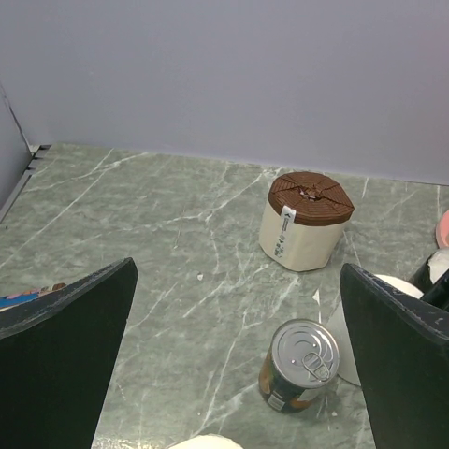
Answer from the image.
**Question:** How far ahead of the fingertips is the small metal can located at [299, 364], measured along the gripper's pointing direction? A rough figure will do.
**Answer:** 5 centimetres

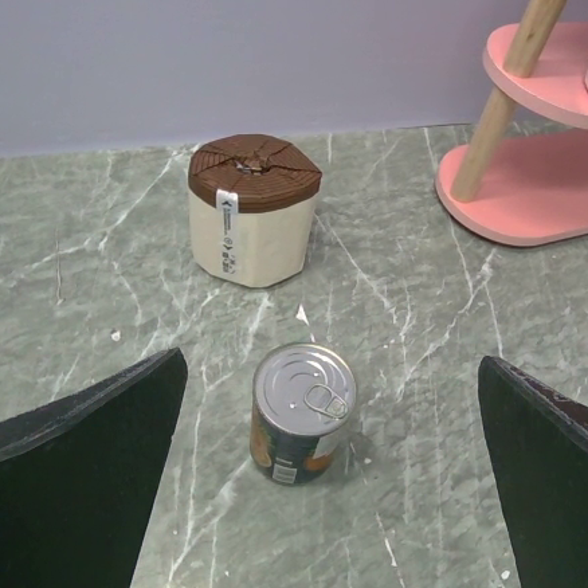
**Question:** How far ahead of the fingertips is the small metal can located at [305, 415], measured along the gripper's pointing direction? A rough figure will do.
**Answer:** 9 centimetres

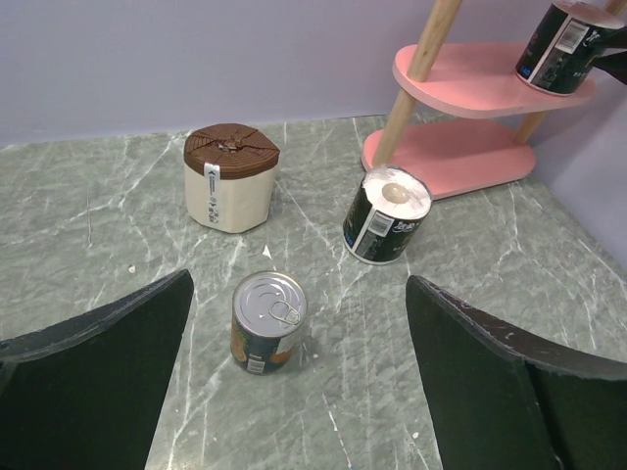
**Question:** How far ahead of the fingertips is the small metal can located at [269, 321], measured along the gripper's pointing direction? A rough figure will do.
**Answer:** 9 centimetres

